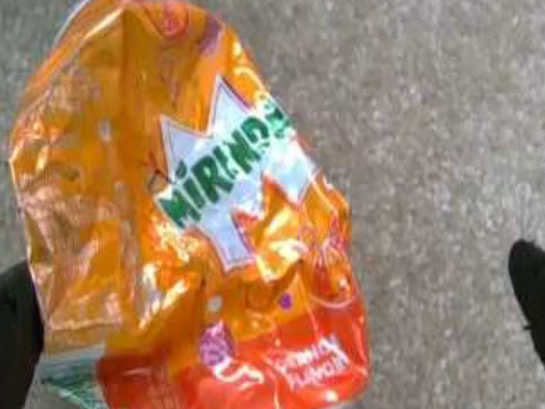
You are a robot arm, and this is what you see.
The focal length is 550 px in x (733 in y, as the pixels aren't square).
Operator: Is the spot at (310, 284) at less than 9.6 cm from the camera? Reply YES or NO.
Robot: NO.
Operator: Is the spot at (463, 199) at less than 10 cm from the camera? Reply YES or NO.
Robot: NO.
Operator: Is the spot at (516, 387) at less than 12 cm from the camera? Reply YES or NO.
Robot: NO.
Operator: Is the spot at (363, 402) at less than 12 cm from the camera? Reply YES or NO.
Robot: NO.
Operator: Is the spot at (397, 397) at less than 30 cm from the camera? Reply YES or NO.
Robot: YES.
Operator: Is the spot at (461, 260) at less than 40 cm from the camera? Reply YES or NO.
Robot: YES.
